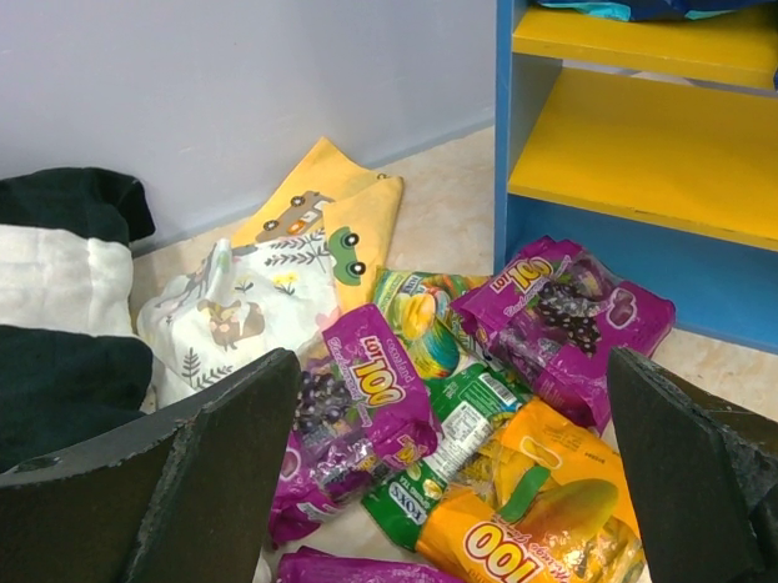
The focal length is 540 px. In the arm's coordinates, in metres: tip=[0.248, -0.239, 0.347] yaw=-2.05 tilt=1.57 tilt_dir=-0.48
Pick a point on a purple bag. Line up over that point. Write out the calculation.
Purple bag: at (357, 398)
Spot straight below the gripper: (470, 554)
Offset right in the picture: about -0.090 m
Offset up in the picture: about 0.134 m
Picture right, in the arm's axes = (cos(yaw), sin(yaw)) = (cos(-2.05), sin(-2.05)) = (-0.461, -0.887)
Picture up, in the arm's axes = (-sin(yaw), cos(yaw)) = (0.887, -0.461)
Move = offset right * picture right + offset up * picture up = -0.090 * (-0.461, -0.887) + 0.134 * (0.887, -0.461) = (0.160, 0.018) m
Goal = tip + move = (0.248, -0.239) + (0.160, 0.018) = (0.408, -0.221) m
Length of the move = sqrt(0.160^2 + 0.018^2) = 0.161 m
Lined up before the move (within 0.02 m)? 0.161 >= 0.02, so no
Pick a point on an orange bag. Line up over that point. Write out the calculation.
Orange bag: at (538, 517)
Spot straight below the gripper: (470, 554)
Offset right in the picture: about 0.046 m
Offset up in the picture: about 0.039 m
Picture right, in the arm's axes = (cos(yaw), sin(yaw)) = (cos(-2.05), sin(-2.05)) = (-0.461, -0.887)
Picture up, in the arm's axes = (-sin(yaw), cos(yaw)) = (0.887, -0.461)
Move = offset right * picture right + offset up * picture up = 0.046 * (-0.461, -0.887) + 0.039 * (0.887, -0.461) = (0.013, -0.059) m
Goal = tip + move = (0.248, -0.239) + (0.013, -0.059) = (0.261, -0.298) m
Length of the move = sqrt(0.013^2 + (-0.059)^2) = 0.060 m
Lined up before the move (within 0.02 m)? 0.060 >= 0.02, so no
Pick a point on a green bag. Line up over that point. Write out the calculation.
Green bag: at (451, 436)
Spot straight below the gripper: (470, 554)
Offset right in the picture: about -0.016 m
Offset up in the picture: about 0.117 m
Picture right, in the arm's axes = (cos(yaw), sin(yaw)) = (cos(-2.05), sin(-2.05)) = (-0.461, -0.887)
Picture up, in the arm's axes = (-sin(yaw), cos(yaw)) = (0.887, -0.461)
Move = offset right * picture right + offset up * picture up = -0.016 * (-0.461, -0.887) + 0.117 * (0.887, -0.461) = (0.111, -0.040) m
Goal = tip + move = (0.248, -0.239) + (0.111, -0.040) = (0.359, -0.279) m
Length of the move = sqrt(0.111^2 + (-0.040)^2) = 0.118 m
Lined up before the move (within 0.02 m)? 0.118 >= 0.02, so no
